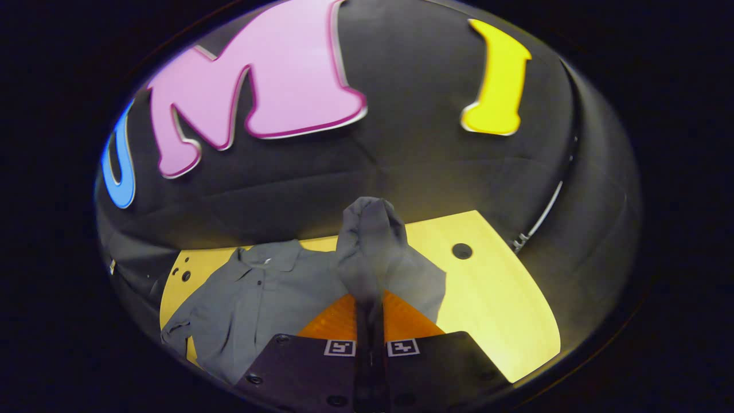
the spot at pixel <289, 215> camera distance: 375 millimetres
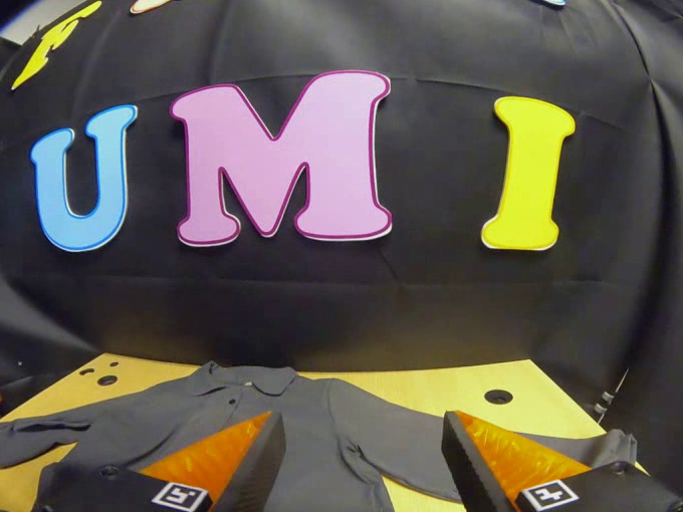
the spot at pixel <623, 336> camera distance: 534 millimetres
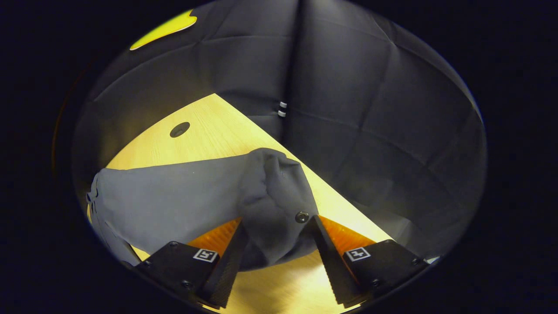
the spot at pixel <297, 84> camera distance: 379 millimetres
